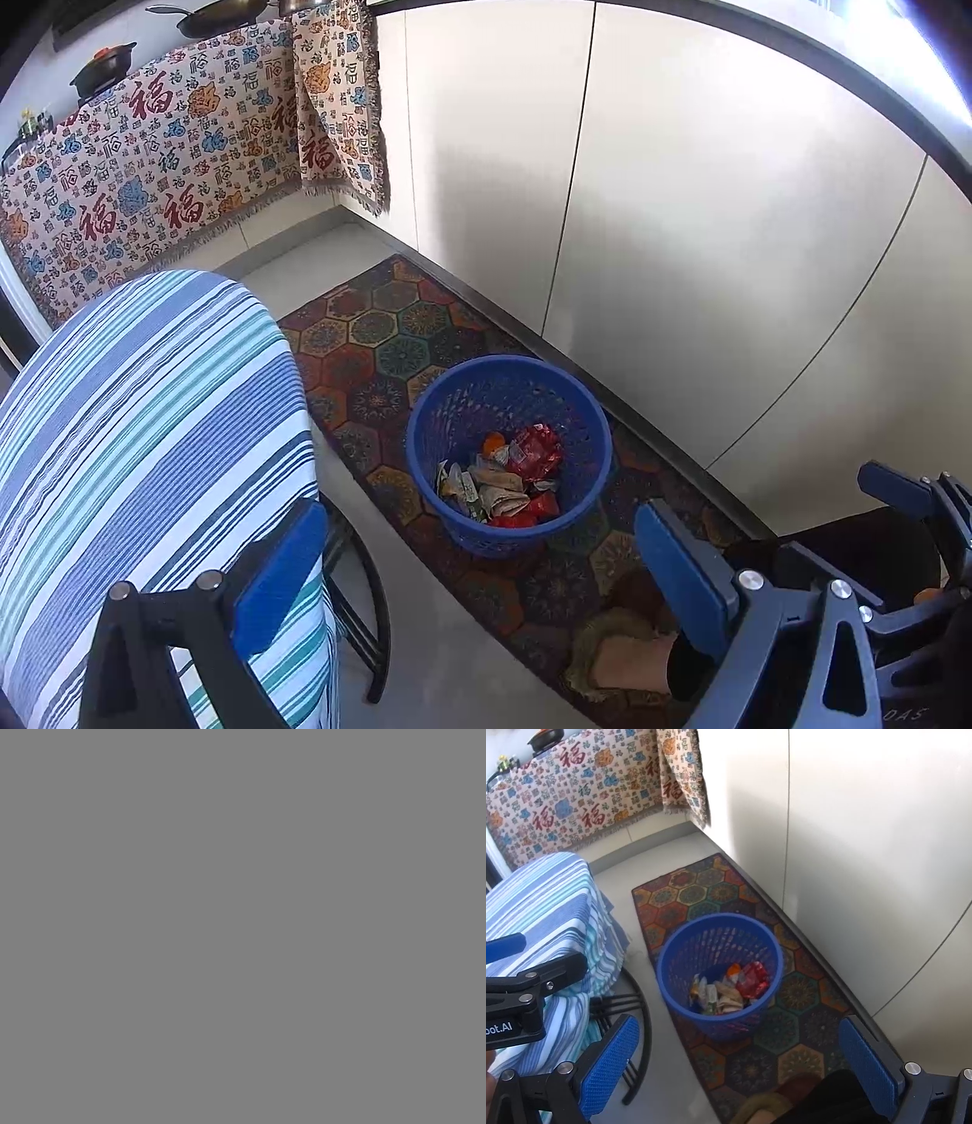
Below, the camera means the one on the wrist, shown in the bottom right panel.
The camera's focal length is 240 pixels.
Report the point-to-point distance between the point at <880, 770> and the patterned rug near <723, 894>. Answer in inches. Digits only.
=> 29.6
Does the patterned rug near <723, 894> sit beyond the 20 inches mark from the camera?
=> yes
Tell me how far into the scene the point at <588, 808> sits, measured from the camera. Answer in inches. Digits only.
=> 34.7
Could you estimate how far the point at <558, 942> is from the camera, in inches? Digits only.
=> 10.1
